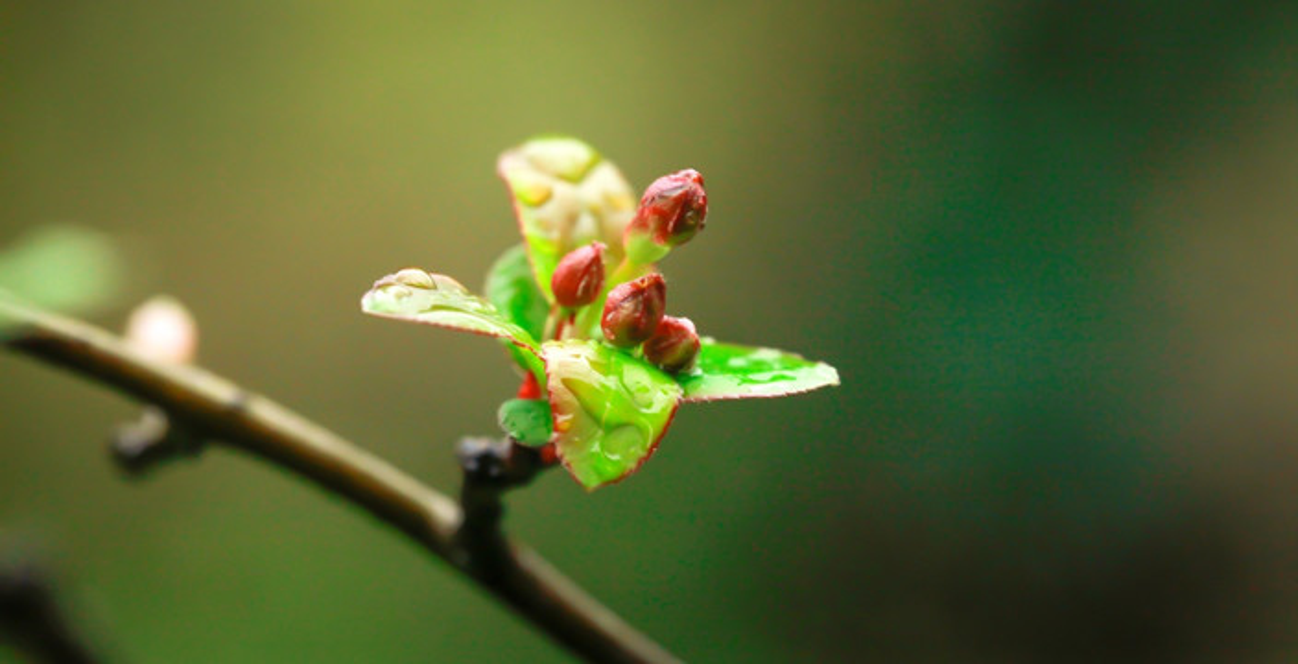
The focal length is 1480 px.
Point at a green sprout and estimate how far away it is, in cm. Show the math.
Position in the image: (594, 314)
Endpoints: (498, 166), (719, 399)
Span in pixels = √((719 - 498)² + (399 - 166)²) = 321 px
True span ≈ 2.9 cm
Depth = focal length × true span / span in pixels = 1480 × 2.9 / 321 = 13.4 cm
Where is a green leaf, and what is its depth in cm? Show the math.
Position in the image: (447, 308)
Endpoints: (375, 283), (539, 349)
Span in pixels = √((539 - 375)² + (349 - 283)²) = 177 px
True span ≈ 1.5 cm
Depth = focal length × true span / span in pixels = 1480 × 1.5 / 177 = 12.5 cm
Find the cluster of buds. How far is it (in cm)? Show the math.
Position in the image: (649, 290)
Endpoints: (620, 347), (672, 174)
Span in pixels = √((672 - 620)² + (347 - 174)²) = 181 px
True span ≈ 1.6 cm
Depth = focal length × true span / span in pixels = 1480 × 1.6 / 181 = 13.1 cm
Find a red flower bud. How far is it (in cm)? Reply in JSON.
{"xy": [666, 216], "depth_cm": 13.5}
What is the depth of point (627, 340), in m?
0.132
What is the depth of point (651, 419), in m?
0.124
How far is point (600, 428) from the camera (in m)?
0.123
